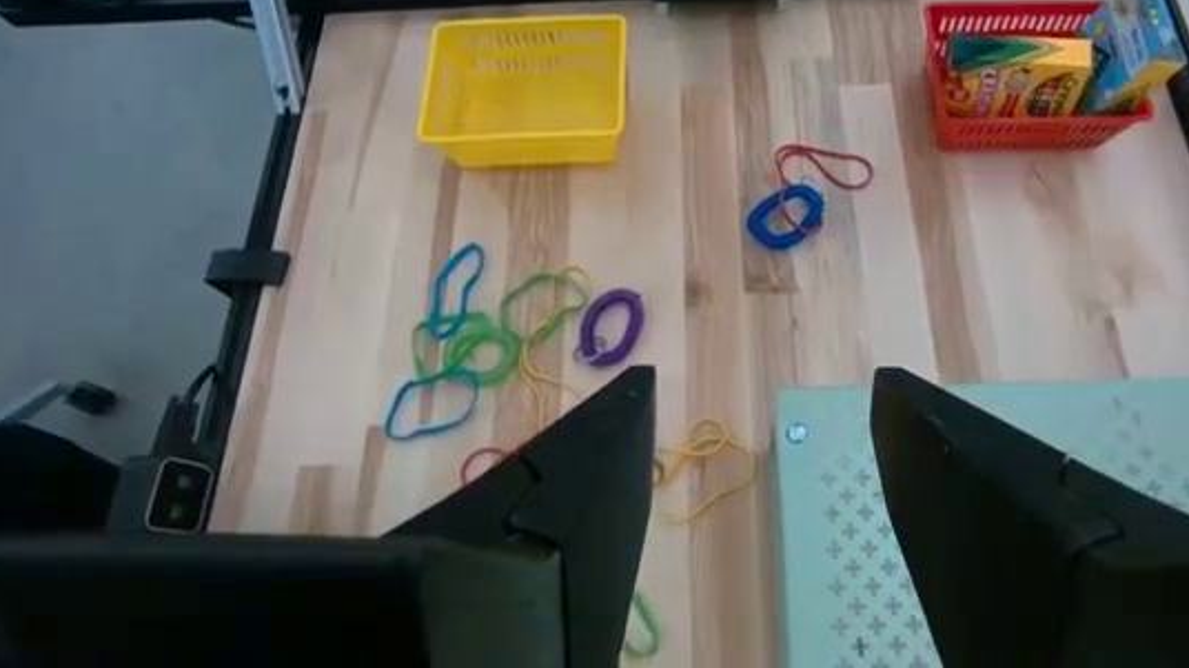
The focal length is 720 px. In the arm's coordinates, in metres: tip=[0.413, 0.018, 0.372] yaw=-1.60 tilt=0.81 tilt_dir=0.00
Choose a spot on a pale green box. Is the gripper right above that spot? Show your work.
Pale green box: at (1185, 451)
Spot straight below the gripper: (729, 570)
Error right in the image ≈ 0.216 m
Error up in the image ≈ 0.043 m
Image right, in the arm's axes = (cos(yaw), sin(yaw)) = (cos(-1.60), sin(-1.60)) = (-0.029, -1.000)
Image up, in the arm's axes = (-sin(yaw), cos(yaw)) = (1.000, -0.029)
Move = error right · image right + error up · image up = 0.216 · (-0.029, -1.000) + 0.043 · (1.000, -0.029) = (0.037, -0.217) m
Goal = tip + move = (0.413, 0.018) + (0.037, -0.217) = (0.450, -0.199) m
Distance to move = √(0.037² + (-0.217)²) = 0.220 m
Lined up (within 0.02 m)? 0.220 ≥ 0.02, so no
